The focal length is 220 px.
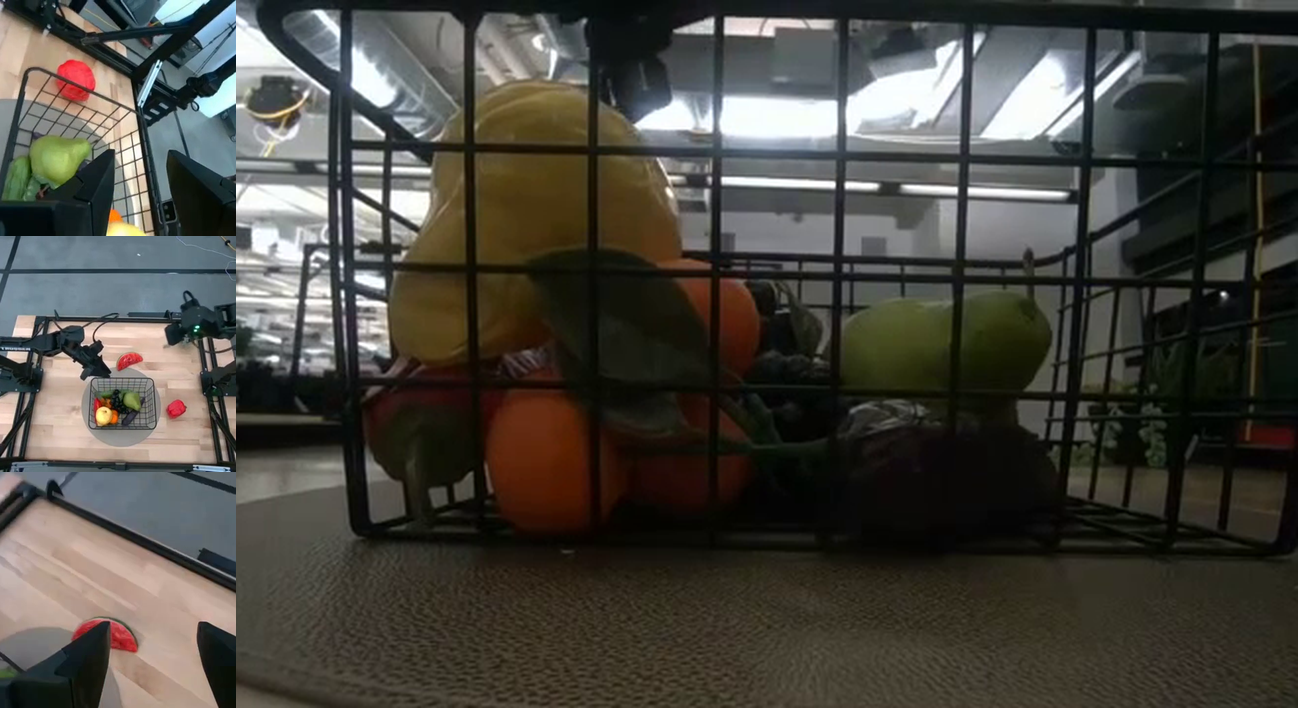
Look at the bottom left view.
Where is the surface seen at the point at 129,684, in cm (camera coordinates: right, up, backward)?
(2.4, -20.2, -46.1)

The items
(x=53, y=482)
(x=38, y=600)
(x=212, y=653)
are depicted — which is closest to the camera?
(x=212, y=653)

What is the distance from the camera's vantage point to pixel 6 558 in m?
0.663

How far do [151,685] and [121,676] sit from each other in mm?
66

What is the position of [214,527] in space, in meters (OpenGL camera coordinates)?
(0.730, 0.470, -1.609)

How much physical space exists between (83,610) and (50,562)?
0.184 m

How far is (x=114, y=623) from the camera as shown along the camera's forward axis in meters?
0.497

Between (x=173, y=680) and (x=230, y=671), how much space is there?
1.360 feet

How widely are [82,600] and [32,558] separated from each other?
0.700 feet

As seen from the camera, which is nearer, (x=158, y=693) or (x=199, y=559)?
(x=158, y=693)

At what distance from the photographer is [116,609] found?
0.538 m

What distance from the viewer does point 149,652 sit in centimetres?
48.1

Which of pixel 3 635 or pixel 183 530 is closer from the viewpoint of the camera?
pixel 3 635

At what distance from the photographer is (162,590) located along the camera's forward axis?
1.757 ft

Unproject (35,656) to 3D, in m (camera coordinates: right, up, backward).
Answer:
(-0.192, -0.156, -0.525)

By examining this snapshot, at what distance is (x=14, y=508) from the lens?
71.8 cm

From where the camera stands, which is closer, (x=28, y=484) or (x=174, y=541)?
(x=28, y=484)

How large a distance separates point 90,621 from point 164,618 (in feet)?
0.566

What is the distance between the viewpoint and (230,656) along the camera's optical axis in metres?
0.073

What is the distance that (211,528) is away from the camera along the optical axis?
5.282 ft

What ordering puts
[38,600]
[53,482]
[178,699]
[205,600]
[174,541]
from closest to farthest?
[178,699]
[205,600]
[38,600]
[53,482]
[174,541]

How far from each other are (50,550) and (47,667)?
2.057ft

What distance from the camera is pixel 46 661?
64 mm
